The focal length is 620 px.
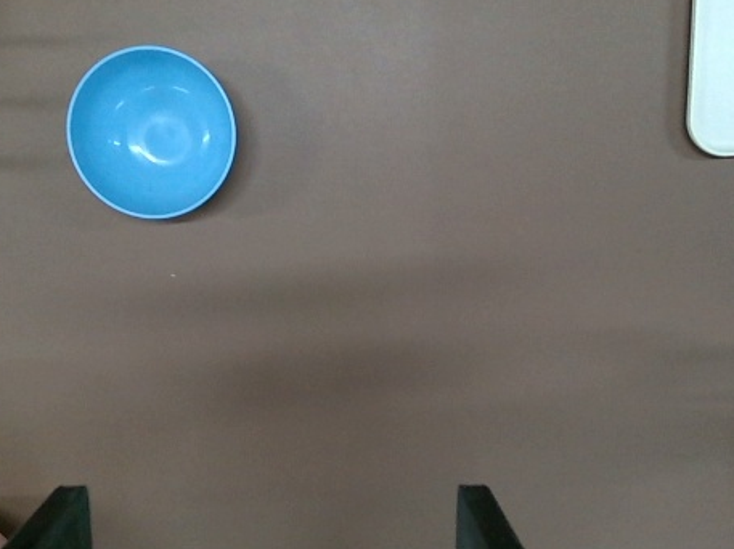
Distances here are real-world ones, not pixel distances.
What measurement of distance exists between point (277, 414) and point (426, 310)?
17.2cm

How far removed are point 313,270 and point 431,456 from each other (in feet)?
0.70

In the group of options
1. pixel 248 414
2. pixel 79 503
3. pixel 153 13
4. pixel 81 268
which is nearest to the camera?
pixel 79 503

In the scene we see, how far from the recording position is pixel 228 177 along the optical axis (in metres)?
0.54

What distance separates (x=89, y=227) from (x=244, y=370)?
19.2 centimetres

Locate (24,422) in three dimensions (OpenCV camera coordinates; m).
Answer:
(-0.328, 0.143, 0.571)

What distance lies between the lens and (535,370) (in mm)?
596

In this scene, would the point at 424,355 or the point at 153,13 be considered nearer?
the point at 153,13

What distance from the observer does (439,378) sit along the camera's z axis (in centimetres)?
59.1

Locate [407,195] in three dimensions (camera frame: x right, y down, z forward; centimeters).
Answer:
(3.4, -7.0, 55.5)

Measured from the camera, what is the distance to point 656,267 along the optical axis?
585mm

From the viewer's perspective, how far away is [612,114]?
554mm

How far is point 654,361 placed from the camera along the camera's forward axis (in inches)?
23.75

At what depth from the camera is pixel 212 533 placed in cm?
60.8

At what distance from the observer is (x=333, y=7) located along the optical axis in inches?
20.39

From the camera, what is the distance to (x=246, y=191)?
54.3 centimetres

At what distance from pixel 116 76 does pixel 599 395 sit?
51.6 centimetres

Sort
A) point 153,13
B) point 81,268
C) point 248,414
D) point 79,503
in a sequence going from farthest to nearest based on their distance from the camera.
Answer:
point 248,414 → point 81,268 → point 153,13 → point 79,503

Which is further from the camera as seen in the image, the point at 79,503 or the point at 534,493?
the point at 534,493

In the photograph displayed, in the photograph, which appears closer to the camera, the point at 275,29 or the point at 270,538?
the point at 275,29

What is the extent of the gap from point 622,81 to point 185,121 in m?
0.38

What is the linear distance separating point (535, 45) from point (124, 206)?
1.220 feet

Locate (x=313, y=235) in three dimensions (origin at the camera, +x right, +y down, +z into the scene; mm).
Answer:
(-48, -35, 555)
